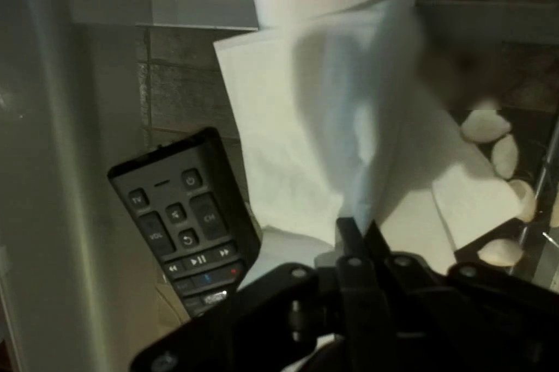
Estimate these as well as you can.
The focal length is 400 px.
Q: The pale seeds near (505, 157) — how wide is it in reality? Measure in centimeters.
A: Around 1.4 cm.
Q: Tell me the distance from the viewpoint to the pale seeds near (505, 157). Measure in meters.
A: Around 0.193 m.
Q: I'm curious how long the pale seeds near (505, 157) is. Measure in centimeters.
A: Around 2.1 cm.
